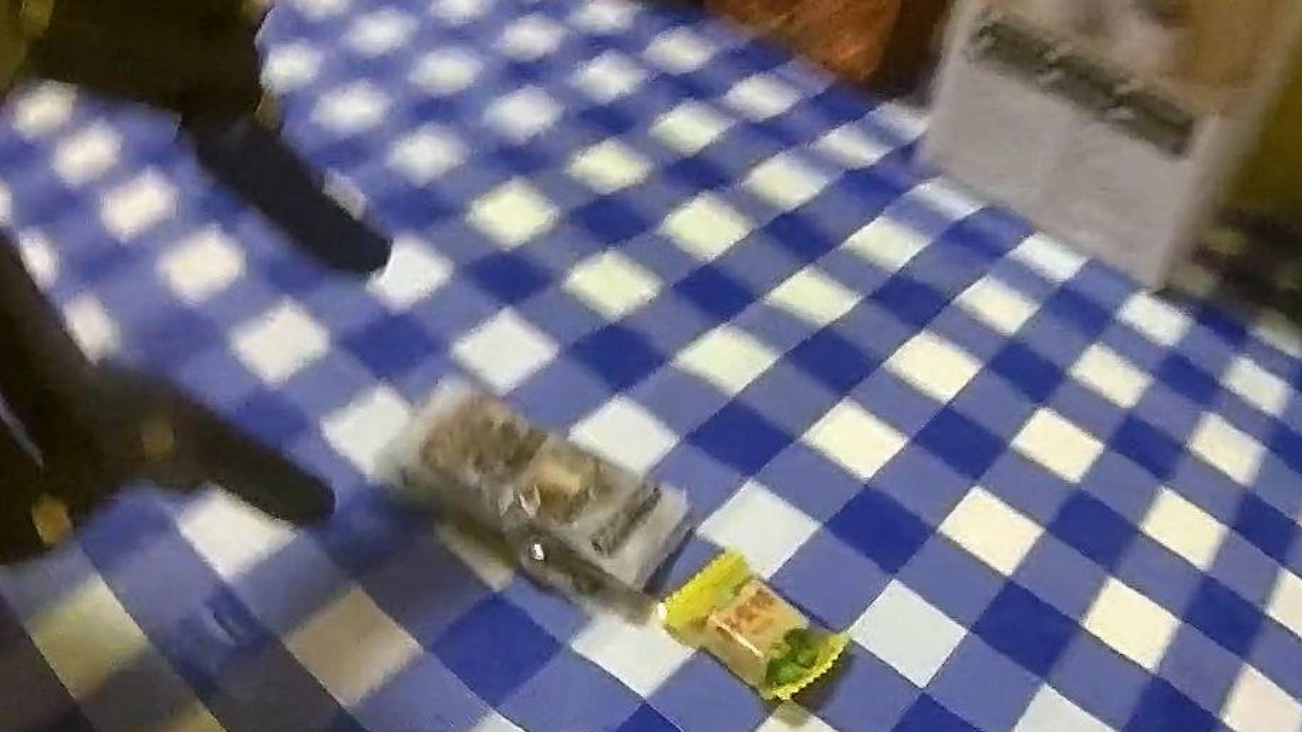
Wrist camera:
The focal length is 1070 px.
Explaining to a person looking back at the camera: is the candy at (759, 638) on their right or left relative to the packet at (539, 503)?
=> left
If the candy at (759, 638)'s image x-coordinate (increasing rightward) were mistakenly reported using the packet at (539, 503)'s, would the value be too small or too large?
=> too small
